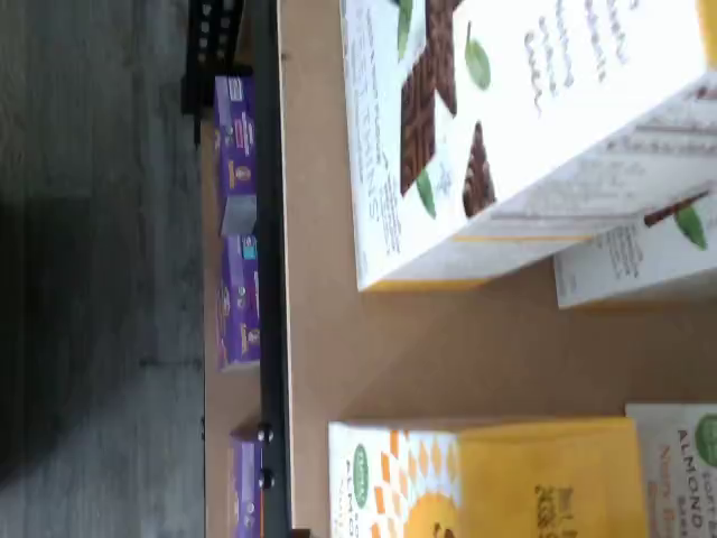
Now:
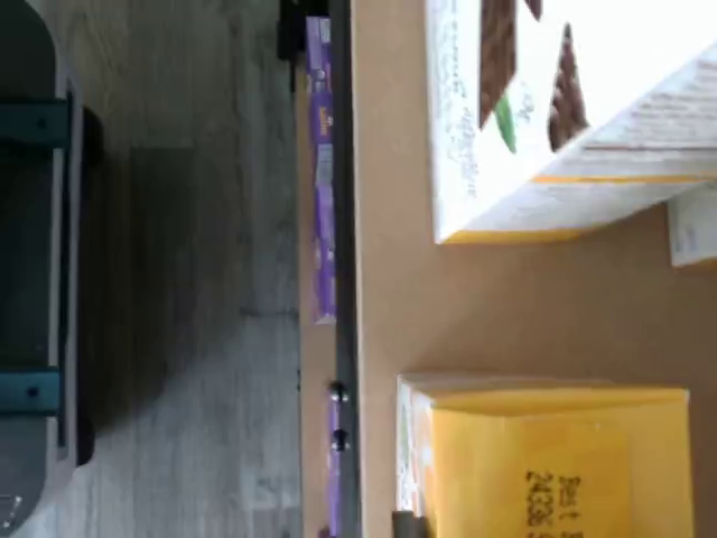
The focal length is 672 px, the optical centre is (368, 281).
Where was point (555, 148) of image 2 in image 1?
[468, 215]
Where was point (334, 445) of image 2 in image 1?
[260, 483]
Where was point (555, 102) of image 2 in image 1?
[468, 180]
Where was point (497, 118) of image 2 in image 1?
[418, 188]
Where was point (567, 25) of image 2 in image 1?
[478, 122]
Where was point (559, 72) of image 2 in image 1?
[471, 157]
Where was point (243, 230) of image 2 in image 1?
[145, 279]
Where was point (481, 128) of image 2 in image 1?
[403, 195]
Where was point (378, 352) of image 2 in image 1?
[309, 390]
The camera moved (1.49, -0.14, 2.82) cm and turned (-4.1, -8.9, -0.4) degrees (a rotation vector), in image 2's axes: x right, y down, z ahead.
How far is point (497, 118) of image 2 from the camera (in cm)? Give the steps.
Same point in image 1: (418, 188)
Lens distortion: small
With the camera's turn undone = (418, 188) rotated by (4.1, 8.9, 0.4) degrees = (527, 136)
Shift in x = 527 − 497 = 30 px
Pixels from centre = 527 − 368 = 159 px
Depth = (focal length × move right − pixels from centre × move ahead) / shift = (672 × 1.49 − 159 × 2.82) / 30 = (1001.28 − 448.38) / 30 = 552.9 / 30 = 18.4 cm
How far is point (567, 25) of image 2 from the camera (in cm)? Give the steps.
Same point in image 1: (478, 122)
Lens distortion: small
With the camera's turn undone = (478, 122) rotated by (4.1, 8.9, 0.4) degrees = (594, 64)
Shift in y = 64 − 25 = 39 px
Pixels from centre = 64 − 281 = -217 px
Depth = (focal length × move down − pixels from centre × move ahead) / shift = (672 × (-0.14) − (-217) × 2.82) / 39 = (-94.08 − (-611.94)) / 39 = 517.86 / 39 = 13.3 cm
